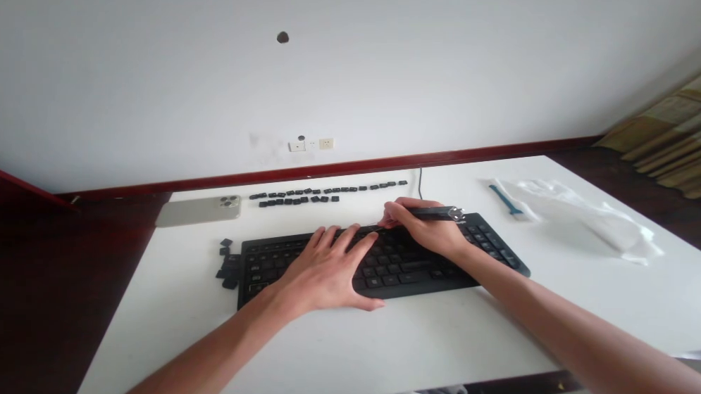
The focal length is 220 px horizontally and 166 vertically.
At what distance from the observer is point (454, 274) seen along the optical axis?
1.112 feet

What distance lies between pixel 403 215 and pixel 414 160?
1256 mm

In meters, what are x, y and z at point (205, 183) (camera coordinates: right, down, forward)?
(-0.986, -0.123, 1.361)

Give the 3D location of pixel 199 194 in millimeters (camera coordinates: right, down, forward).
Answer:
(-330, -7, 434)

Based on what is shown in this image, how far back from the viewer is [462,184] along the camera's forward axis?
20.18 inches

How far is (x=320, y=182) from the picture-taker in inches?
19.00

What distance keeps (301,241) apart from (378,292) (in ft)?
0.505

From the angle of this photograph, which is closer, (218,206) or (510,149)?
(218,206)

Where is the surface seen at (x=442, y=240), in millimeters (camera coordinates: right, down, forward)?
(119, 75, 307)

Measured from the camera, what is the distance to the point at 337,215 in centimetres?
42.3

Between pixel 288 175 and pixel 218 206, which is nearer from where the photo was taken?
pixel 218 206

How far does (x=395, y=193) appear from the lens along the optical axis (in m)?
0.481

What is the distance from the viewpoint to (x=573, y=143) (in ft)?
6.382

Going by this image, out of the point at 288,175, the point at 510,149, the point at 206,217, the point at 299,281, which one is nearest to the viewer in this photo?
the point at 299,281

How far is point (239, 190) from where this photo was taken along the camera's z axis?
452mm

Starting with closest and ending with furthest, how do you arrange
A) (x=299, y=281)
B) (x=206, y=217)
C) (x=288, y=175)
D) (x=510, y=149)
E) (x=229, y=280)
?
(x=299, y=281), (x=229, y=280), (x=206, y=217), (x=288, y=175), (x=510, y=149)

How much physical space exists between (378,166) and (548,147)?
1.470 meters

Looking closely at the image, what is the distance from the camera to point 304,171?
1.254m

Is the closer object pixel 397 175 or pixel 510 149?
pixel 397 175

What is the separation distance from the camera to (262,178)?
130.0 centimetres

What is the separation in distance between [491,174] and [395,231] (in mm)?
312

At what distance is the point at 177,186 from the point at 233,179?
433mm

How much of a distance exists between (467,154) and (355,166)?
905 millimetres
